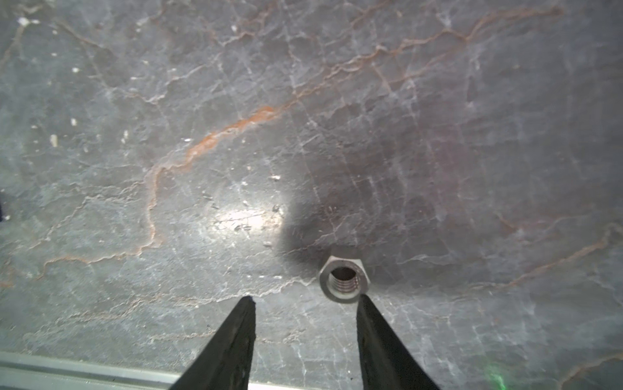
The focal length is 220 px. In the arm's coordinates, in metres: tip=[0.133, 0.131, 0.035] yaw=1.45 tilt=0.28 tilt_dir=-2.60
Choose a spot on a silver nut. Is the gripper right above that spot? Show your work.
Silver nut: at (343, 282)
Going straight down, the gripper lands at: (312, 271)
Gap right in the image ≈ 0.017 m
Gap up in the image ≈ -0.001 m
Image right, in the arm's axes = (cos(yaw), sin(yaw)) = (cos(1.45), sin(1.45)) = (0.121, 0.993)
Image up, in the arm's axes = (-sin(yaw), cos(yaw)) = (-0.993, 0.121)
Move = gap right × image right + gap up × image up = 0.017 × (0.121, 0.993) + (-0.001) × (-0.993, 0.121) = (0.003, 0.017) m
New position = tip + move = (0.133, 0.131) + (0.003, 0.017) = (0.136, 0.148) m
Length of the move = √(0.003² + 0.017²) = 0.017 m
Lined up (within 0.02 m)? 0.017 < 0.02, so yes
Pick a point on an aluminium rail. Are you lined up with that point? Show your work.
Aluminium rail: at (67, 368)
Going straight down, the gripper lands at: (312, 271)
Gap right in the image ≈ -0.201 m
Gap up in the image ≈ -0.107 m
Image right, in the arm's axes = (cos(yaw), sin(yaw)) = (cos(1.45), sin(1.45)) = (0.121, 0.993)
Image up, in the arm's axes = (-sin(yaw), cos(yaw)) = (-0.993, 0.121)
Move = gap right × image right + gap up × image up = -0.201 × (0.121, 0.993) + (-0.107) × (-0.993, 0.121) = (0.082, -0.213) m
New position = tip + move = (0.133, 0.131) + (0.082, -0.213) = (0.215, -0.082) m
Length of the move = √(0.082² + (-0.213)²) = 0.228 m
Lined up (within 0.02 m)? 0.228 ≥ 0.02, so no
